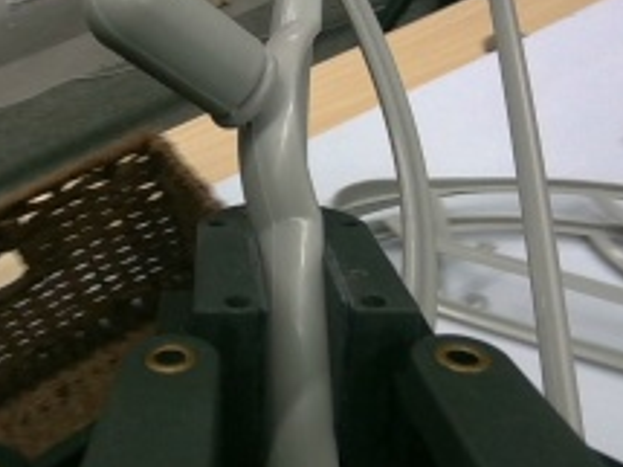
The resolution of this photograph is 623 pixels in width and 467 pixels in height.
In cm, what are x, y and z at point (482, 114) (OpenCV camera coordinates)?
(12.9, -9.2, 50.3)

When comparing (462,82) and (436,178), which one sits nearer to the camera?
(436,178)

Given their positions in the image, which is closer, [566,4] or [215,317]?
[215,317]

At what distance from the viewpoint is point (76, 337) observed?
35.6 cm

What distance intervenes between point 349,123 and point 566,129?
159 mm

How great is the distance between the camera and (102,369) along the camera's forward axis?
13.71 inches

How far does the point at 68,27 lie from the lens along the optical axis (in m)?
1.774

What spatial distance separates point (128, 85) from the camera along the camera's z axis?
160.5 cm

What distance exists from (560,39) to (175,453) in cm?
58.6

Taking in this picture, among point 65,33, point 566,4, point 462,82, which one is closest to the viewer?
point 462,82

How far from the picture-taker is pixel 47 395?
13.32 inches

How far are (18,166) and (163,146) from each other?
1277mm

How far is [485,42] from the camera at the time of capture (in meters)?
0.594

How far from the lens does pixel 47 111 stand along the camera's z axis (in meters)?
1.541

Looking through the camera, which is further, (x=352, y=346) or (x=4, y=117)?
(x=4, y=117)

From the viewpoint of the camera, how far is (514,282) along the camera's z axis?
1.327 ft

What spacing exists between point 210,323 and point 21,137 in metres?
1.588

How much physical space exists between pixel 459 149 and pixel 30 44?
162.2 cm

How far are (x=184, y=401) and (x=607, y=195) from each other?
16.52 inches

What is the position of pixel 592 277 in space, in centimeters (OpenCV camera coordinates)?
(16.8, 2.6, 40.8)

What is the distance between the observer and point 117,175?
31.1 cm

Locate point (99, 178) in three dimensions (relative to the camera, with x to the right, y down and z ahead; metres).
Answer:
(-0.107, -0.028, 0.307)

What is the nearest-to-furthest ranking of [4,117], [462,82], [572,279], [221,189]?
[572,279] → [221,189] → [462,82] → [4,117]
